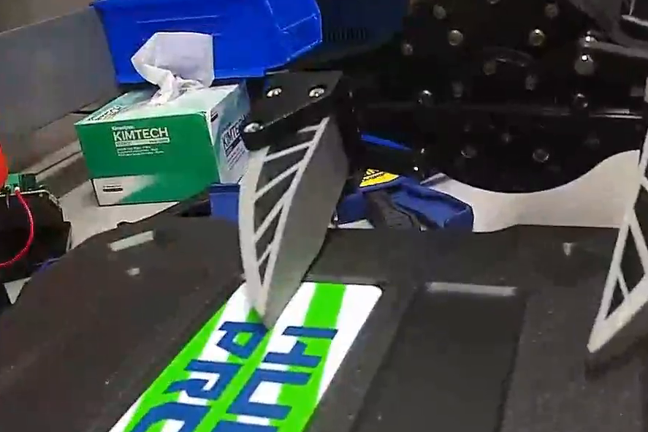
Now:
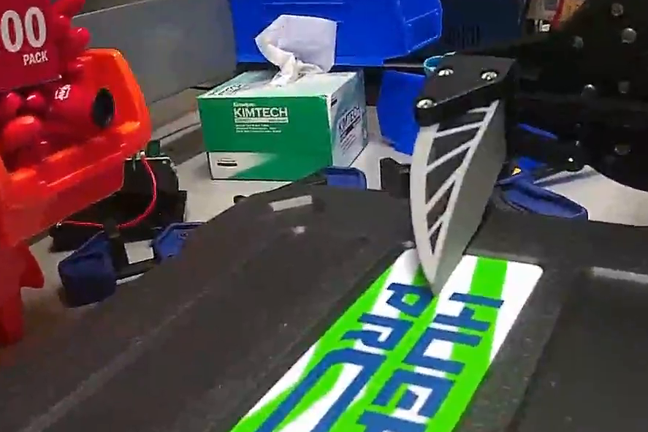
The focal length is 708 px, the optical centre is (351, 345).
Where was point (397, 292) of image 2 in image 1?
[228, 331]
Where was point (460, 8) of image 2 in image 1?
[342, 10]
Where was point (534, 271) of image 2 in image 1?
[372, 293]
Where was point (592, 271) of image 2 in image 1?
[429, 287]
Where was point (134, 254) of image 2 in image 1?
[12, 293]
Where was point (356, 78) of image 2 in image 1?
[238, 90]
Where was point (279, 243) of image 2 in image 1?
[117, 285]
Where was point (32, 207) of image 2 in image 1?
out of view
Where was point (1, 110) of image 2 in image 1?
out of view
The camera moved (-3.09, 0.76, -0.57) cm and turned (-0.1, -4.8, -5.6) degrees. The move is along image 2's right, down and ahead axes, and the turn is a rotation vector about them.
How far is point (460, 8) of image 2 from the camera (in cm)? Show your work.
Match in image 1: (342, 10)
Lens distortion: too large to triangulate
Depth ≈ 91.2 cm
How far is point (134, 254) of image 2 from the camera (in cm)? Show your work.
Match in image 1: (12, 293)
Lens distortion: too large to triangulate
Depth ≈ 49.9 cm
